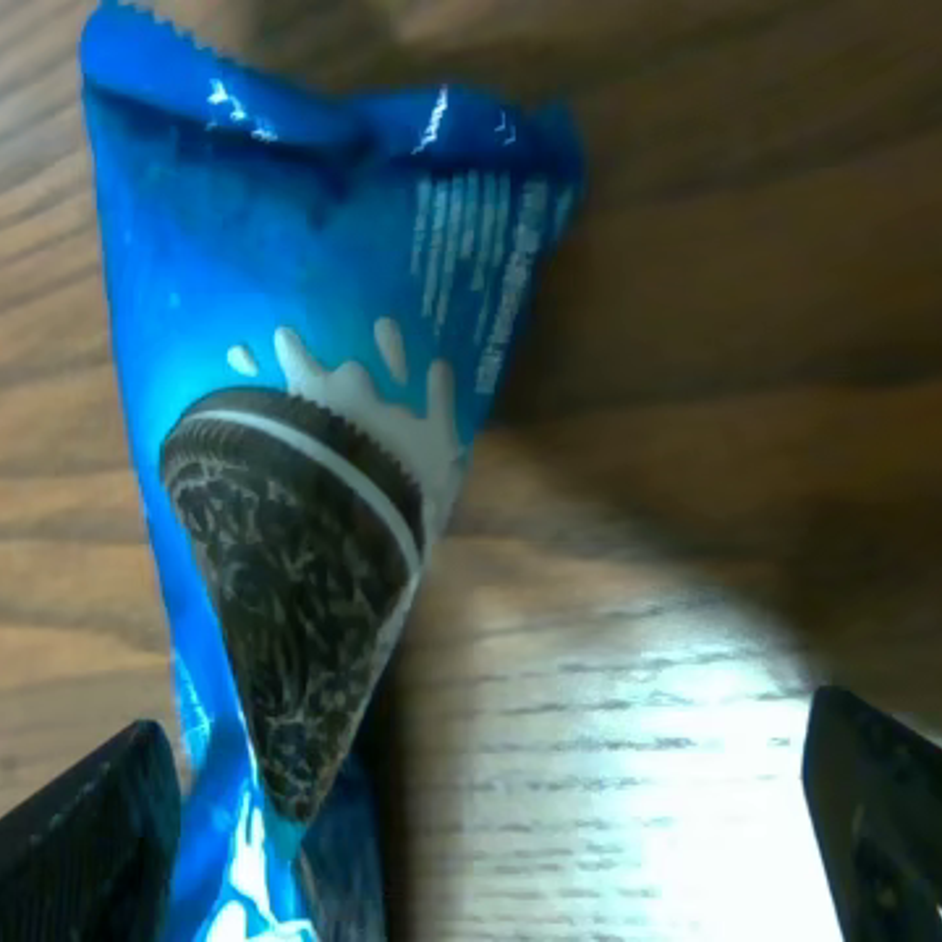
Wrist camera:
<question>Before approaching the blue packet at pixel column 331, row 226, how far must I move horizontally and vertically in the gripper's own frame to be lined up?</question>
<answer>Left 15 mm, up 57 mm.</answer>
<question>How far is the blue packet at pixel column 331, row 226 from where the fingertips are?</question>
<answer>Around 63 mm.</answer>
